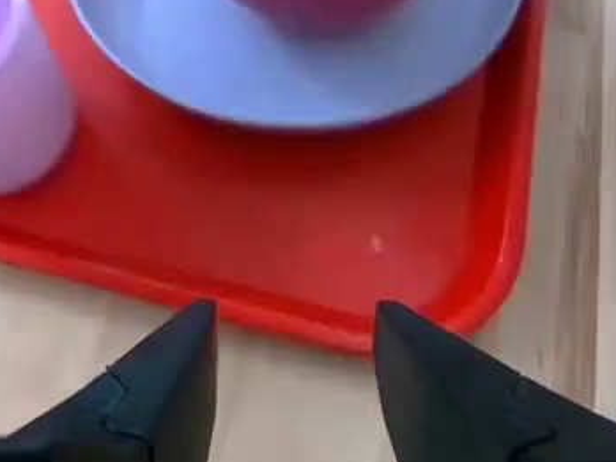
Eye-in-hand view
Input: How far forward along the tool axis does the tray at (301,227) sit relative to the gripper's fingertips (mm)?
Output: Close to 170 millimetres.
